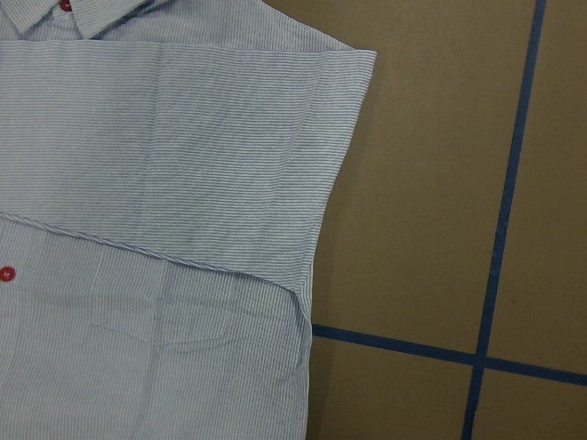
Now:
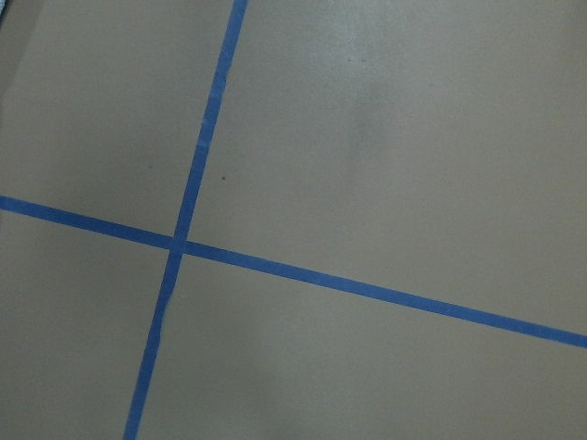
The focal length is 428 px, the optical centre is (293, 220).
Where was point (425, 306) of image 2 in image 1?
out of view
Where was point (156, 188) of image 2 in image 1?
[459, 313]
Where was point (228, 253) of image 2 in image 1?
[521, 365]
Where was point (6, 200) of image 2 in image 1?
[339, 331]
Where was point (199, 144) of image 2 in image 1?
[491, 274]
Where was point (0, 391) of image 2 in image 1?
out of view
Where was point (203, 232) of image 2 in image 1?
[499, 348]
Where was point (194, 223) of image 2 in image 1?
[492, 341]
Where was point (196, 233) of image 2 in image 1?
[494, 350]
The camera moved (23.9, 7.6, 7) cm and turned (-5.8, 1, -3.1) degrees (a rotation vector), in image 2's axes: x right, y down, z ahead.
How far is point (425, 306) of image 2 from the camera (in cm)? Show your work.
In image 1: out of view, so can't triangulate
Depth ~ 33.8 cm
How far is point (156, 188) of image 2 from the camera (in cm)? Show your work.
In image 1: (459, 313)
Lens distortion: small
Without the rotation = (459, 313) rotated by (5.8, -1, 3.1) degrees = (444, 276)
Disparity in x = 444 - 156 = 288 px
Pixels from centre = 444 - 293 = 151 px
Depth = (focal length * move right - pixels from centre * move ahead) / disparity = (428 * 23.9 - 151 * 7) / 288 = (10229.2 - 1057) / 288 = 9172.2 / 288 = 31.8 cm
